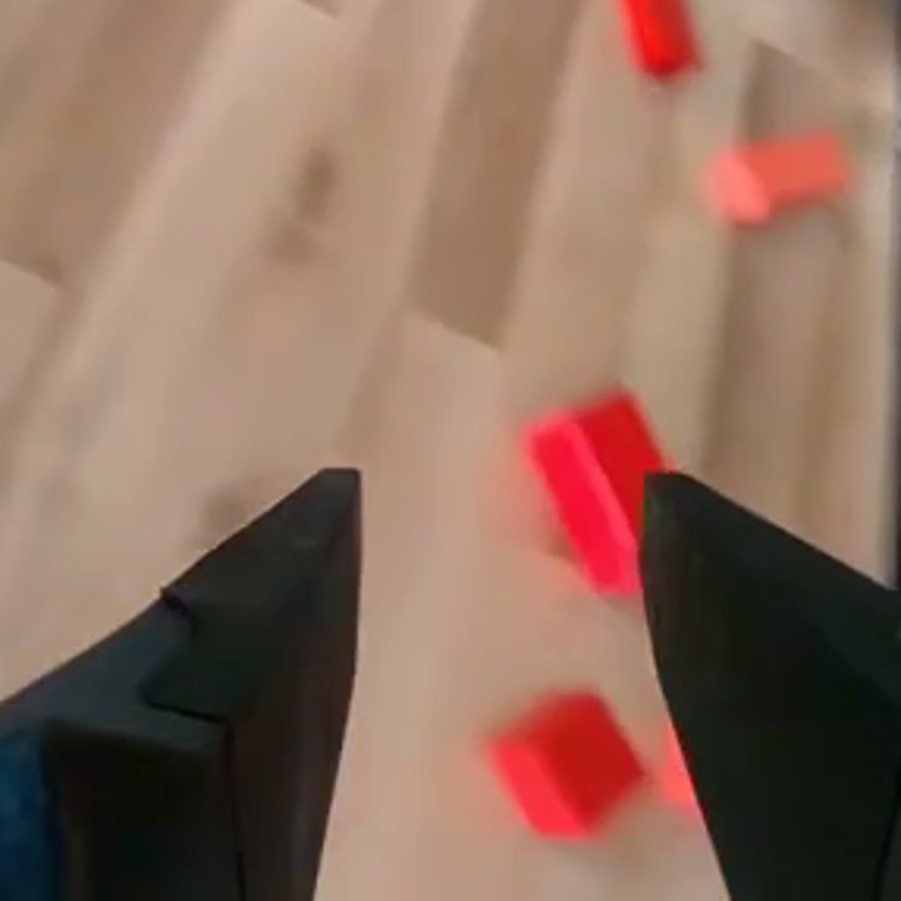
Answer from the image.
distance from camera to the orange block at (x=770, y=177)? Roughly is fine. Don't use digits. four hundred thirty-one millimetres
Depth estimate for the red block at (x=566, y=764), please. Roughly is fine. Don't use digits. two hundred eighty-seven millimetres
Looking at the red block at (x=566, y=764), how wide is it? Roughly is fine. Don't use digits. thirty-six millimetres
How far is the orange block at (x=770, y=177) to the red block at (x=566, y=764)? Roughly is fine. Don't use digits. two hundred sixty-one millimetres
